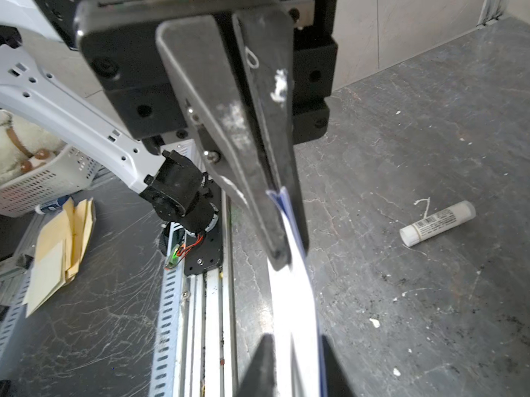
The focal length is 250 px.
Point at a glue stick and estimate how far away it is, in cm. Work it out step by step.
Location: (449, 217)
Edges: (402, 239), (473, 207)
Span in pixels = sqrt((473 - 402)^2 + (239 - 207)^2) = 78 px
Physical span: about 10.2 cm
Depth = focal length * physical span / span in pixels = 250 * 10.2 / 78 = 32.7 cm
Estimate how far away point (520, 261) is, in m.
0.310
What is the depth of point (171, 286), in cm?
44.0
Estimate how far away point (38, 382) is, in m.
0.411
